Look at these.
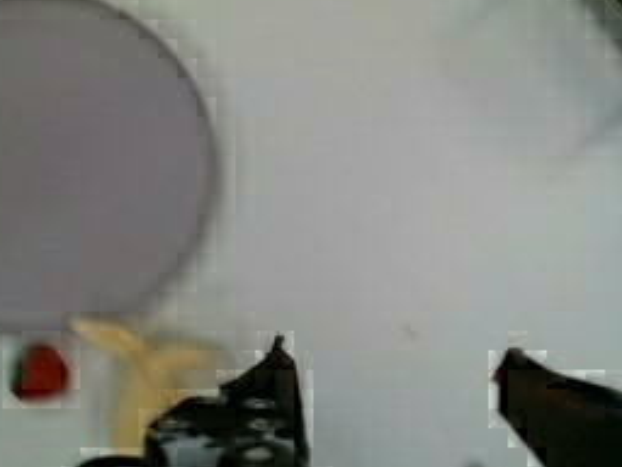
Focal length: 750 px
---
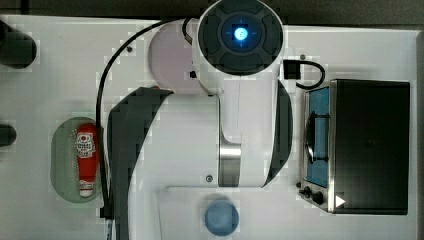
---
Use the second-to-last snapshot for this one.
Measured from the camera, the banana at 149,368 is 0.528 m away.
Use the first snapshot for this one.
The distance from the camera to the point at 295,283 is 0.540 m.
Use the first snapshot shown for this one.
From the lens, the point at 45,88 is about 0.508 m away.
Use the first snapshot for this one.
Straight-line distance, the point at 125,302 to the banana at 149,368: 0.050 m.
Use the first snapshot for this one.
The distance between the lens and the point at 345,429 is 0.539 m.
